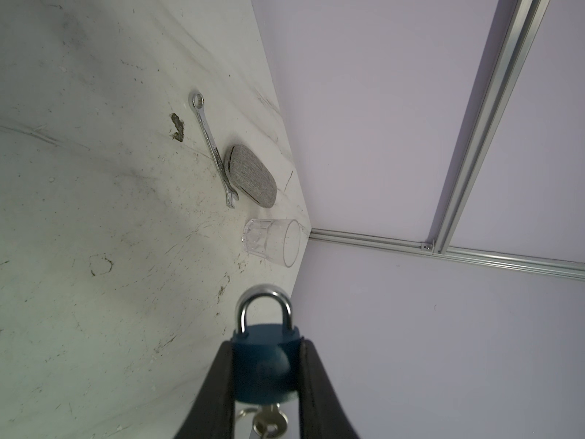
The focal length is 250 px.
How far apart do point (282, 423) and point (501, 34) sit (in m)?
0.537

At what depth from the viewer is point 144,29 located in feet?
0.788

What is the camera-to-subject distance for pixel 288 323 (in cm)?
9.4

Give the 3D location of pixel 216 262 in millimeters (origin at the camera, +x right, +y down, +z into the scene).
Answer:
(-126, 66, 392)

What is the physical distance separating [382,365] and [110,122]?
2.447ft

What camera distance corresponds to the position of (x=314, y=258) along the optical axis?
2.896 feet

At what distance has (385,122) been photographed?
538 millimetres

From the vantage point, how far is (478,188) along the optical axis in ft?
1.939

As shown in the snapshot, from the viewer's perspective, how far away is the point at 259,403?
6.5 centimetres

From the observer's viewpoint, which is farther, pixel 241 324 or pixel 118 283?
pixel 118 283

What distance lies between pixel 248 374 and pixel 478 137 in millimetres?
575

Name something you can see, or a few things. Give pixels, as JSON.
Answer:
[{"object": "shackle", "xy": [265, 304]}]

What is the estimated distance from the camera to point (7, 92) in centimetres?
15.2

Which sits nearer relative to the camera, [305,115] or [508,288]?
[305,115]

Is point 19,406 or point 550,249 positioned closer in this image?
point 19,406

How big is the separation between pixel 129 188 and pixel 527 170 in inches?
27.15

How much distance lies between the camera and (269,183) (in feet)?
1.522

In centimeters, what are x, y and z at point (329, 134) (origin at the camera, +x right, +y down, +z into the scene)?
(8.4, -18.9, 59.2)
